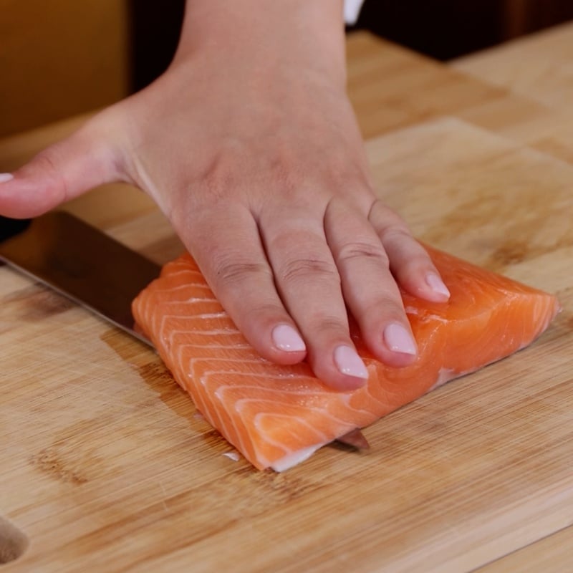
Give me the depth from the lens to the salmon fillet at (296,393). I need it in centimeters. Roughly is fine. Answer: 50 centimeters
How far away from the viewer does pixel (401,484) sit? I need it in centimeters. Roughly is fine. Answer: 49 centimeters
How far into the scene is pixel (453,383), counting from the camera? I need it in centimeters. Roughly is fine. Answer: 54 centimeters
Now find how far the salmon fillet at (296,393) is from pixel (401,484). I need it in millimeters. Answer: 45 millimeters
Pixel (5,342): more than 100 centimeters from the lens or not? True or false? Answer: false
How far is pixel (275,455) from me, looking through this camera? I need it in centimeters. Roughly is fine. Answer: 49 centimeters
